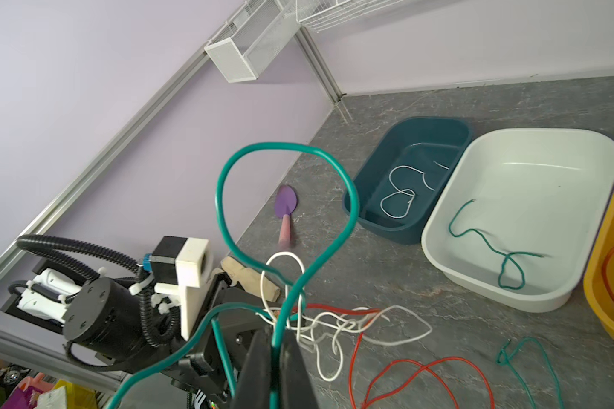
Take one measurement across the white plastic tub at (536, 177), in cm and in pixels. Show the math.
Real span ≈ 25.0 cm
Opposite edges: (485, 296), (551, 128)
Apparent span = sqrt((551 - 485)^2 + (296 - 128)^2) = 180 px
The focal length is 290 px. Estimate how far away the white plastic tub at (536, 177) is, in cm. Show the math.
Depth = focal length * real span / apparent span = 290 * 25.0 / 180 = 40.3 cm
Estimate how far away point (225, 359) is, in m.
0.250
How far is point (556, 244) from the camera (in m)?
0.374
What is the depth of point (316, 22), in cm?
61.5
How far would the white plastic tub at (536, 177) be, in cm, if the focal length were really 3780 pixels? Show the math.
Depth = focal length * real span / apparent span = 3780 * 25.0 / 180 = 525.0 cm
